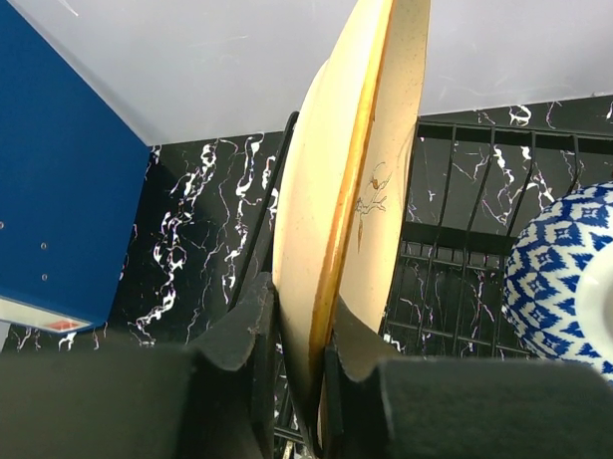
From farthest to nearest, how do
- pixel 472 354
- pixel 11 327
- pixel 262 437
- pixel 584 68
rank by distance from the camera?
pixel 11 327, pixel 584 68, pixel 472 354, pixel 262 437

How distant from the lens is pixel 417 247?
1.564 ft

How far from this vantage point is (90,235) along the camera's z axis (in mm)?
492

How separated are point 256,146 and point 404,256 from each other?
282 mm

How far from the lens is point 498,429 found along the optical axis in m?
0.03

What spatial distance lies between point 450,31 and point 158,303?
19.10 inches

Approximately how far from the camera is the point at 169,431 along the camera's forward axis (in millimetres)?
36

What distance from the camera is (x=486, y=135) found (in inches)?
10.10

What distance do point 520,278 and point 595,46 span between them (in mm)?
404

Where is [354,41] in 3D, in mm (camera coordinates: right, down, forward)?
(11, -44, 91)

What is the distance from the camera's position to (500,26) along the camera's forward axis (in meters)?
0.42

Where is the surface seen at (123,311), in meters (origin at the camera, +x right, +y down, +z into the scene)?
(-0.248, 0.111, 0.521)

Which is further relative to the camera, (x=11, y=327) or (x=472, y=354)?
(x=11, y=327)

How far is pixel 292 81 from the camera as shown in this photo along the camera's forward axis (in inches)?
19.77

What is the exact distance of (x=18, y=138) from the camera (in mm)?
401

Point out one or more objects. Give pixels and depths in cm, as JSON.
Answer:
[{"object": "blue-and-white bowl", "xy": [574, 283], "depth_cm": 17.9}]

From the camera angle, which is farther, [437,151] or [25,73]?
[437,151]

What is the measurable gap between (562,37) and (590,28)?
0.03 metres
